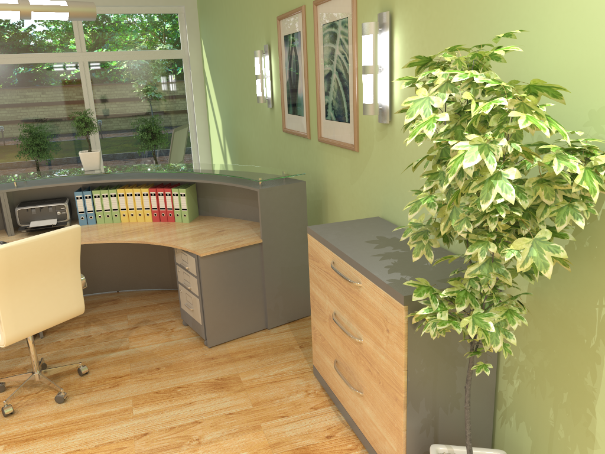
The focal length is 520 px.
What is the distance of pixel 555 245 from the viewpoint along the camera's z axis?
4.81 ft

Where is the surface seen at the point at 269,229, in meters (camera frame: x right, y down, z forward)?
(-0.23, 0.02, 3.74)

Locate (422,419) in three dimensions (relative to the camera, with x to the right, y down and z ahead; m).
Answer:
(0.51, 0.81, 2.22)

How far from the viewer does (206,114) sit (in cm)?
892

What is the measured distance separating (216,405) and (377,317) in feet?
4.21

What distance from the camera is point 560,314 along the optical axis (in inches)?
75.5

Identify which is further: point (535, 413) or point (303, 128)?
point (303, 128)

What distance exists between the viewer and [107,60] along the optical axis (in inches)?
327

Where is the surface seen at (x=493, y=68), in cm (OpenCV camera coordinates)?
(76, -63, 209)

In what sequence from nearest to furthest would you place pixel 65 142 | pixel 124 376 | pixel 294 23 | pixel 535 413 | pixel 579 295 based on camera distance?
1. pixel 579 295
2. pixel 535 413
3. pixel 124 376
4. pixel 294 23
5. pixel 65 142

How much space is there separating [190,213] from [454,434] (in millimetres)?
2738

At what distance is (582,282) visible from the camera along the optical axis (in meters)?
1.80

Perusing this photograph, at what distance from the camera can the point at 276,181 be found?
3866 millimetres

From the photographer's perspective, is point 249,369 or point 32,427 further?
point 249,369

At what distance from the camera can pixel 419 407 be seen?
2195mm

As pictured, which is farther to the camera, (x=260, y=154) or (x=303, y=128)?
(x=260, y=154)

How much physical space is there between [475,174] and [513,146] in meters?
0.33

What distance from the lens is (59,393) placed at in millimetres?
3127

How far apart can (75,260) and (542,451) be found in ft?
8.50

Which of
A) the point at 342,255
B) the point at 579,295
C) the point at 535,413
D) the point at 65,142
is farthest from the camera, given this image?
the point at 65,142

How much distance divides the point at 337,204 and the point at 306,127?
31.4 inches

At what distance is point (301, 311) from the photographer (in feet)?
13.3

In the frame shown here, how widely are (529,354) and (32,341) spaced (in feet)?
9.12
